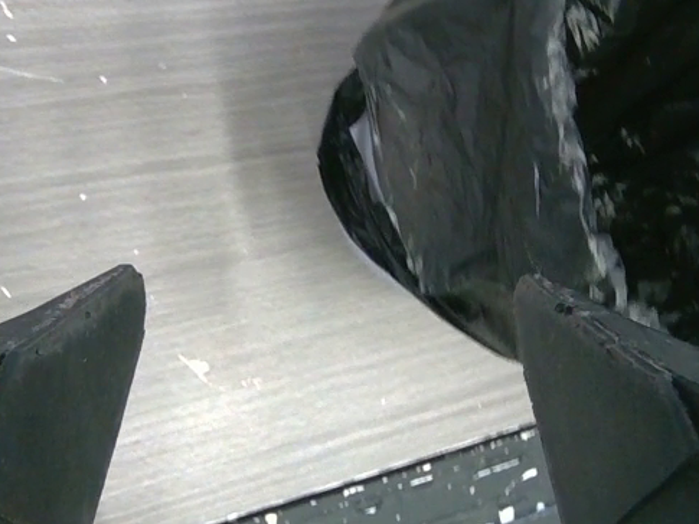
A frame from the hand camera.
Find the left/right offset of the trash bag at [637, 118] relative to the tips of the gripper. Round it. Right: 7 in.
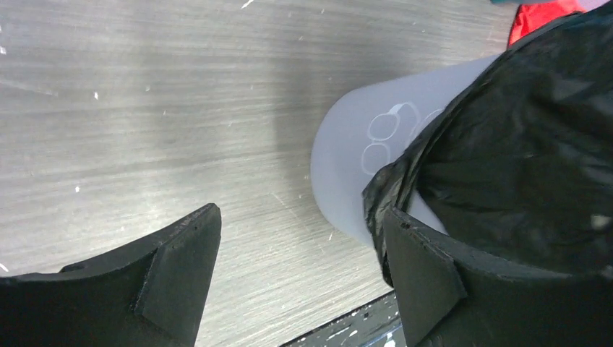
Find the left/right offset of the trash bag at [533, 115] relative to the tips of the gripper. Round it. Right: 4 in.
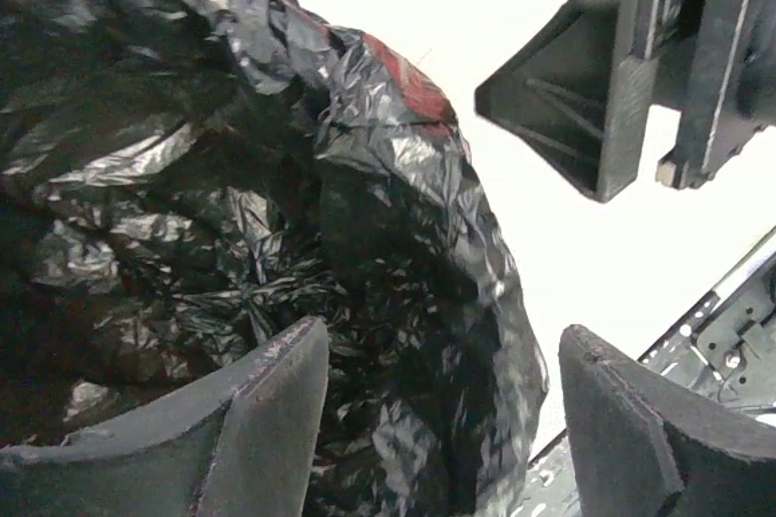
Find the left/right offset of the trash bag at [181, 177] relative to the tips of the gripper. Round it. Left: 6 in.
